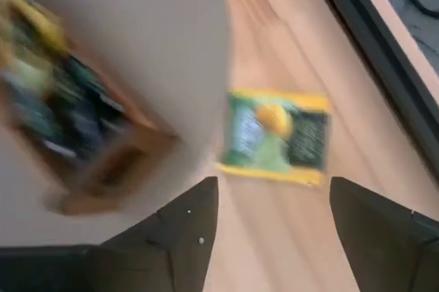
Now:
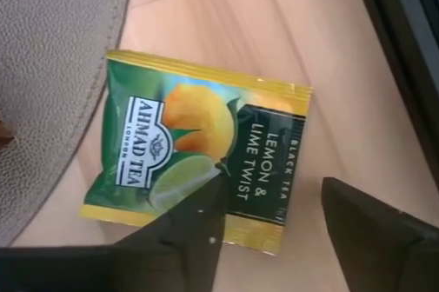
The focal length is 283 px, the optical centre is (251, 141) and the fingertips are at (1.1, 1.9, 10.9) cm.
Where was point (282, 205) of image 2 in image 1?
[320, 162]
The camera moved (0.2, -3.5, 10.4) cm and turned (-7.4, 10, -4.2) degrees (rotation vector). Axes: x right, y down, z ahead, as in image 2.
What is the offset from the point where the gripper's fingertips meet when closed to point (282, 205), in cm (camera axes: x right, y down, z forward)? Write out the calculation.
Same point in image 1: (320, 162)
Lens distortion: small
Corrected for the turn = (320, 162) rotated by (7.4, -10, 4.2) degrees = (269, 128)
Parallax in y = 128 − 205 = -77 px
Pixels from centre = 128 − 141 = -13 px
Depth = (focal length × move down − pixels from centre × move ahead) ÷ parallax = (283 × (-3.5) − (-13) × 10.4) ÷ (-77) = (-990.5 − (-135.2)) ÷ (-77) = -855.3 ÷ (-77) = 11.1 cm
Right of the camera = (x − centre x) × depth ÷ focal length = (282 − 251) × 11.1 ÷ 283 = 1.2 cm
Down from the camera = (y − centre y) × depth ÷ focal length = (205 − 141) × 11.1 ÷ 283 = 2.5 cm
Offset = (right, down, depth) − fingertips = (1.2, 2.5, 11.1) − (1.1, 1.9, 10.9) = (0.1, 0.6, 0.2) cm
If I closed now, would that point be between the fingertips? yes
